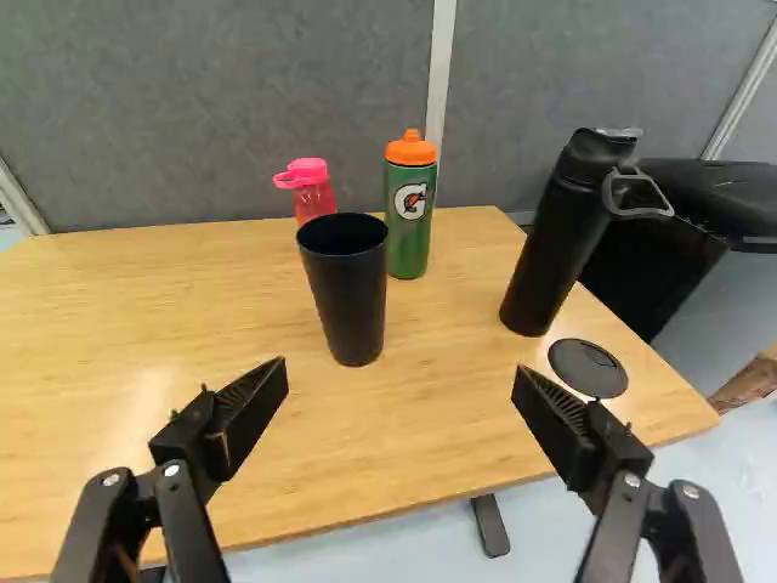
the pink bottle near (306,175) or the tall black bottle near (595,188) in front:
the tall black bottle
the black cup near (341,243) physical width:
2.9 inches
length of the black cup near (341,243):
6.9 inches
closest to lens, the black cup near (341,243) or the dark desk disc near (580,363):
the black cup
